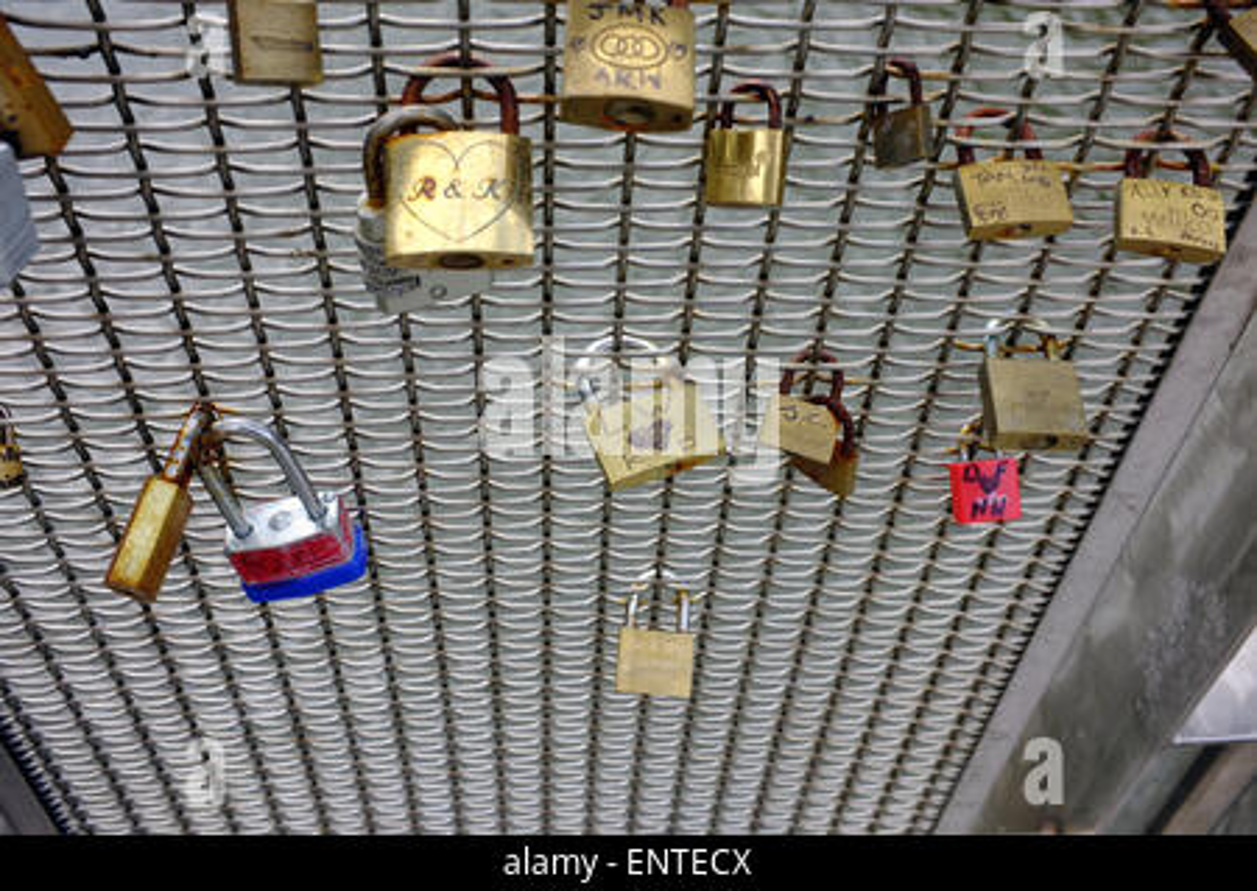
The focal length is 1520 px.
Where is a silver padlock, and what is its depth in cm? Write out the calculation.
Pixel: (372, 230)
Edges: (384, 115), (414, 311)
Apparent size = √((414 − 384)² + (311 − 115)²) = 198 px
Actual size ≈ 6.3 cm
Depth = focal length × actual size ÷ apparent size = 1520 × 6.3 ÷ 198 = 48.4 cm
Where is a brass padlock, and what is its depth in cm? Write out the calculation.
Pixel: (462, 188)
Edges: (453, 266), (473, 60)
Apparent size = √((473 − 453)² + (266 − 60)²) = 207 px
Actual size ≈ 6.0 cm
Depth = focal length × actual size ÷ apparent size = 1520 × 6.0 ÷ 207 = 44.1 cm
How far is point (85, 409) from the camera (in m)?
0.568
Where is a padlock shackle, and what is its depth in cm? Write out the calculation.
Pixel: (465, 65)
Edges: (412, 76), (518, 104)
Apparent size = √((518 − 412)² + (104 − 76)²) = 110 px
Actual size ≈ 3.3 cm
Depth = focal length × actual size ÷ apparent size = 1520 × 3.3 ÷ 110 = 45.6 cm
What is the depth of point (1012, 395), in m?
0.537
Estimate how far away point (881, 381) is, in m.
0.593
